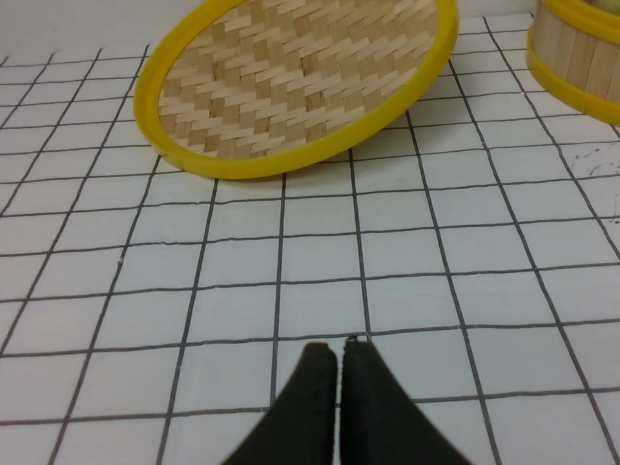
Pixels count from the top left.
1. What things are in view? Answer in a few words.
Yellow-rimmed woven tray, part of a yellow-rimmed basket, tiled surface, dark gripper
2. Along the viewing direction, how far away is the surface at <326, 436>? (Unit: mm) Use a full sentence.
Seen from the camera, the surface at <326, 436> lies at a depth of 85 millimetres.
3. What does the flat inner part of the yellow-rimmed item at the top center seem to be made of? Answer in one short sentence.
It seems to be made of woven bamboo strips.
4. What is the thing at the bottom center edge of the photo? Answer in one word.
Gripper
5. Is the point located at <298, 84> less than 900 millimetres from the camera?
yes
